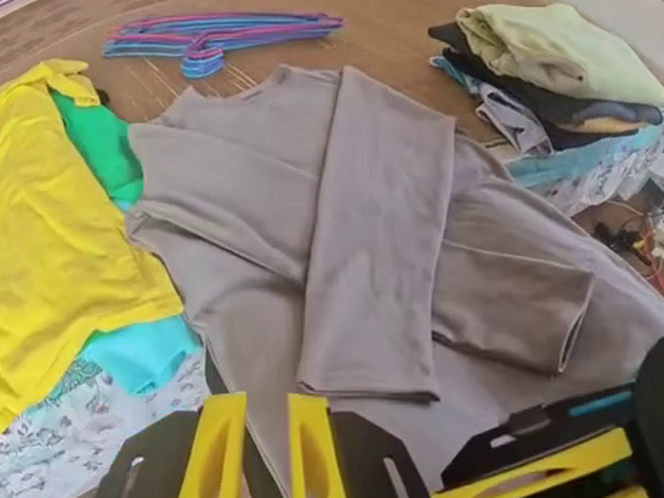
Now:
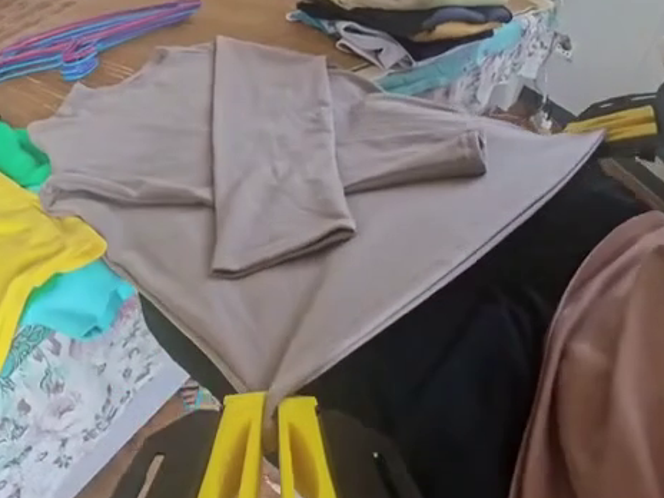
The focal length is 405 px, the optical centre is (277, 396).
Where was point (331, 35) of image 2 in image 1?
[472, 95]
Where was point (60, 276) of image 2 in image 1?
[127, 328]
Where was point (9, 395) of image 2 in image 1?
[53, 410]
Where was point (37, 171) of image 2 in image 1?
[129, 185]
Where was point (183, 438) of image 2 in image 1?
on the gripper
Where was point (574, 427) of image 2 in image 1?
out of view
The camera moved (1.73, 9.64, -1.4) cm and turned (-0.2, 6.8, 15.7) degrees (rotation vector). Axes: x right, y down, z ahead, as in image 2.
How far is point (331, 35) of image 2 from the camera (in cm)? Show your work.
Match in image 1: (472, 95)
Lens distortion: too large to triangulate
Depth by eye ~ 58.9 cm
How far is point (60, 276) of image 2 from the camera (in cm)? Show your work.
Match in image 1: (127, 328)
Lens distortion: too large to triangulate
Depth by eye ~ 36.0 cm
